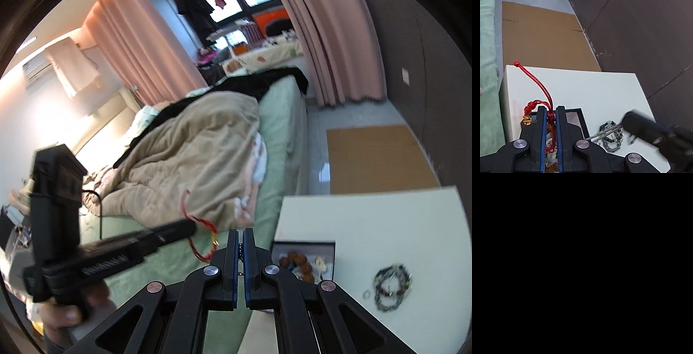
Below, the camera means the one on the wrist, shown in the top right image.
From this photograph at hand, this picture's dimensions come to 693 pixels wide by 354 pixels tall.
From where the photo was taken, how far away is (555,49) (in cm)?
111.5

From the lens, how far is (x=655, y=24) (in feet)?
2.86

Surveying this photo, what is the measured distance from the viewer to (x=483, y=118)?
0.26m

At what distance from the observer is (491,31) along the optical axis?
1.244 feet

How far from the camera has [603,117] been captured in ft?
1.39

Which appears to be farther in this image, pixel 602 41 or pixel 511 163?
pixel 602 41

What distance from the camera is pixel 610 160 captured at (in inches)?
3.08

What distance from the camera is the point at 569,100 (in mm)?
392

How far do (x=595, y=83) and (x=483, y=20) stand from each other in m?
0.36

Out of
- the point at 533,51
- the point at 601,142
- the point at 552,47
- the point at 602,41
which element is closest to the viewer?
the point at 601,142

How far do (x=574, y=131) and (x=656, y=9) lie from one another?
98.5 centimetres

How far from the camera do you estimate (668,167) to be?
46.3 centimetres

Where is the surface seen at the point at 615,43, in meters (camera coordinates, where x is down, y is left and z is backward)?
(-0.294, -0.206, -1.137)

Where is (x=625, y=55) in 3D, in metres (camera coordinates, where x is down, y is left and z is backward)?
(-0.196, -0.262, -1.067)

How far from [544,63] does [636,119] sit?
3.037 ft

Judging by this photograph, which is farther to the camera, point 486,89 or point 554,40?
point 554,40

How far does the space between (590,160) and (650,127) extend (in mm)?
83

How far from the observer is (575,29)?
4.482ft

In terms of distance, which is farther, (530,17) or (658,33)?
(530,17)

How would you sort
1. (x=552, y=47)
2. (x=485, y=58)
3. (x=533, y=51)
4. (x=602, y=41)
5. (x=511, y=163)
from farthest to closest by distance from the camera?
(x=602, y=41) > (x=552, y=47) > (x=533, y=51) > (x=485, y=58) > (x=511, y=163)

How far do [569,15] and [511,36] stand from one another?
26.34 inches

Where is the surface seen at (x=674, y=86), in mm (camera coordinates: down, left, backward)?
(12, -470, -801)

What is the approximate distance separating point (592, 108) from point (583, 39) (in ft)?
3.38
